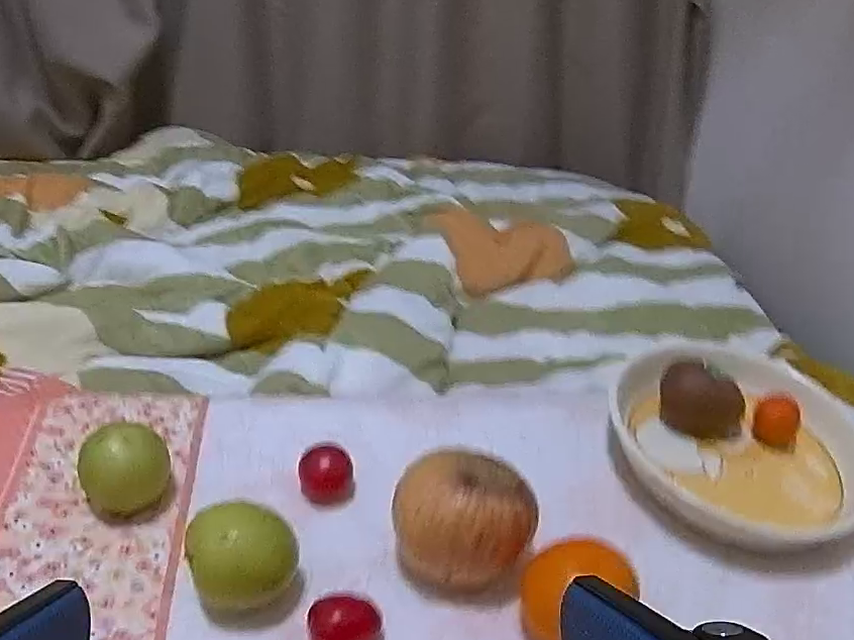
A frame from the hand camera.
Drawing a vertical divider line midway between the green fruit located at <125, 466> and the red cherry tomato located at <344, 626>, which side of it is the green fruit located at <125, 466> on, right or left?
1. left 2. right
1
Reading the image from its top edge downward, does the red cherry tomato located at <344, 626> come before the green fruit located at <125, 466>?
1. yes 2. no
2
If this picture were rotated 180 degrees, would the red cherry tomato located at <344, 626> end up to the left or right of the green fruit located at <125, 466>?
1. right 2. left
2
